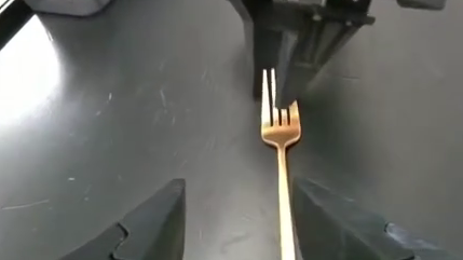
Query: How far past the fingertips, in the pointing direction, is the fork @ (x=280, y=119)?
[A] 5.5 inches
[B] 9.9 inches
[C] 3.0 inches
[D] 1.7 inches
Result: A
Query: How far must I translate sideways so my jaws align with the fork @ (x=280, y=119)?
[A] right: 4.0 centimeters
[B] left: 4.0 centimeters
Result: A
